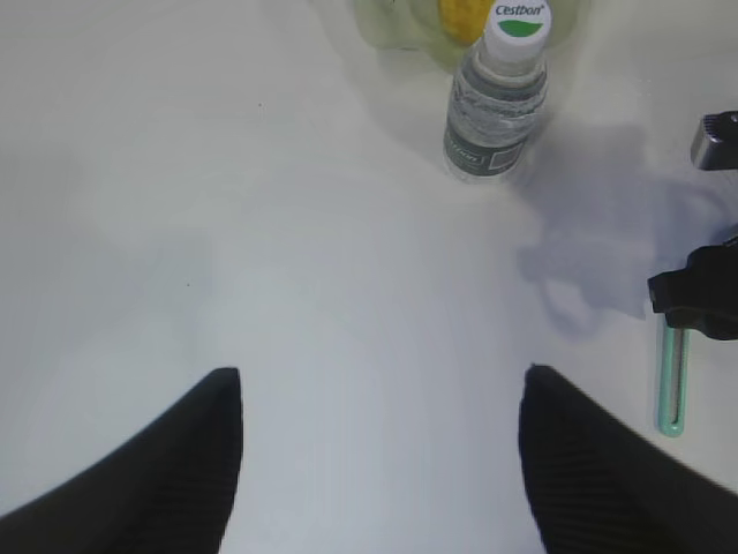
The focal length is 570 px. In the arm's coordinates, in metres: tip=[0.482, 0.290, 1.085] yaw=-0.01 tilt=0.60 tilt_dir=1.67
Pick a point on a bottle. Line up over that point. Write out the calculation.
Bottle: at (498, 89)
Going straight down, the gripper lands at: (404, 396)
Error right in the image: about 0.056 m
Error up in the image: about 0.173 m
Image right, in the arm's axes = (cos(yaw), sin(yaw)) = (cos(-0.01), sin(-0.01)) = (1.000, -0.010)
Image up, in the arm's axes = (-sin(yaw), cos(yaw)) = (0.010, 1.000)
Move = error right * image right + error up * image up = 0.056 * (1.000, -0.010) + 0.173 * (0.010, 1.000) = (0.058, 0.172) m
Target = tip + move = (0.482, 0.290) + (0.058, 0.172) = (0.540, 0.462) m
Distance to move = sqrt(0.058^2 + 0.172^2) = 0.182 m
Lined up before moving (within 0.02 m)? 0.182 >= 0.02, so no
